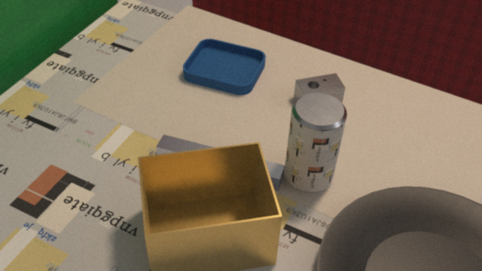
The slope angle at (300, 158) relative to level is 90 deg.
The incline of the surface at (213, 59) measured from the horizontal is 0 deg.
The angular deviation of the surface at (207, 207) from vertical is 90 deg.
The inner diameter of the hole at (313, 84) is 1.8 centimetres.
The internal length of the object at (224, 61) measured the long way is 11.0 centimetres.
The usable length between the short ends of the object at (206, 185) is 13.9 centimetres.
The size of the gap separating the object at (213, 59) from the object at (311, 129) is 15.1 centimetres.
